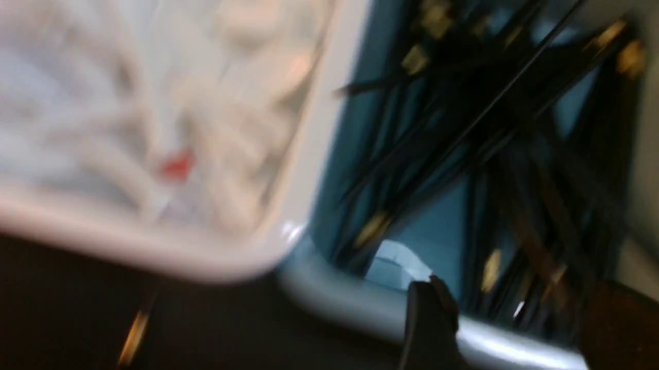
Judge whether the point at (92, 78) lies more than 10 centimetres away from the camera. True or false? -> true
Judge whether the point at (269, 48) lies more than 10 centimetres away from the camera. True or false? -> true
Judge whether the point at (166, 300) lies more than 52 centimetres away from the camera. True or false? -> false
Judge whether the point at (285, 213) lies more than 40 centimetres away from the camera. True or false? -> false
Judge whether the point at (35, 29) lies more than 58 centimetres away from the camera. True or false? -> false
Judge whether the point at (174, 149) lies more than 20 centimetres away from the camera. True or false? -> true
